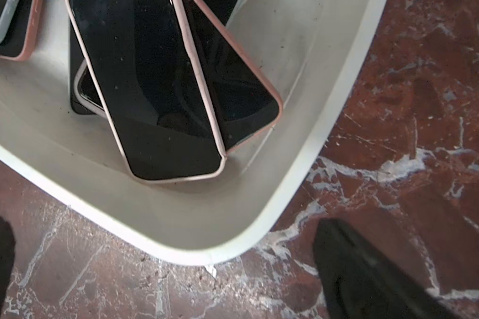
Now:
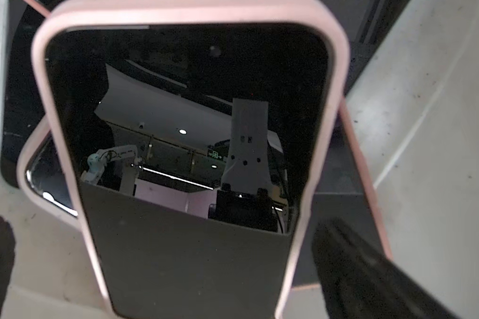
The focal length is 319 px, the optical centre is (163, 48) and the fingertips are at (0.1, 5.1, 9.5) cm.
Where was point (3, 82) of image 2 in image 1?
[69, 59]
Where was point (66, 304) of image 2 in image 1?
[105, 167]
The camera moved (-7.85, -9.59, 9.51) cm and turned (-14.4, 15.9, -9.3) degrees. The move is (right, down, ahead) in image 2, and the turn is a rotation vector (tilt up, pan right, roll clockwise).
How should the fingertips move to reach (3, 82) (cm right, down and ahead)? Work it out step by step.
In image 1: (69, 59)
Lens distortion: small
With the camera's turn undone = (69, 59) rotated by (14.4, -15.9, 9.3) degrees = (-37, -53)
Disparity in y = -53 - 82 = -135 px
Pixels from centre = -53 - 48 = -101 px
Depth = (focal length * move down - pixels from centre * move ahead) / disparity = (319 * (-9.59) - (-101) * 9.51) / (-135) = (-3059.21 - (-960.51)) / (-135) = -2098.7 / (-135) = 15.5 cm
Right of the camera = (x - centre x) * depth / focal length = (3 - 163) * 15.5 / 319 = -7.8 cm
Down from the camera = (y - centre y) * depth / focal length = (82 - 48) * 15.5 / 319 = 1.7 cm
Offset = (right, down, depth) - fingertips = (-7.8, 1.7, 15.5) - (0.1, 5.1, 9.5) = (-7.9, -3.4, 6.0) cm
Between the fingers? no
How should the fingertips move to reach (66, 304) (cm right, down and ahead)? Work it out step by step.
In image 1: (105, 167)
Lens distortion: small
With the camera's turn undone = (105, 167) rotated by (14.4, -15.9, 9.3) degrees = (-1, 70)
Disparity in y = 70 - 304 = -234 px
Pixels from centre = 70 - 48 = 22 px
Depth = (focal length * move down - pixels from centre * move ahead) / disparity = (319 * (-9.59) - 22 * 9.51) / (-234) = (-3059.21 - 209.22) / (-234) = -3268.43 / (-234) = 14.0 cm
Right of the camera ≈ -4.3 cm
Down from the camera ≈ 10.5 cm
Offset = (right, down, depth) - fingertips = (-4.3, 10.5, 14.0) - (0.1, 5.1, 9.5) = (-4.4, 5.4, 4.5) cm
Between the fingers? no
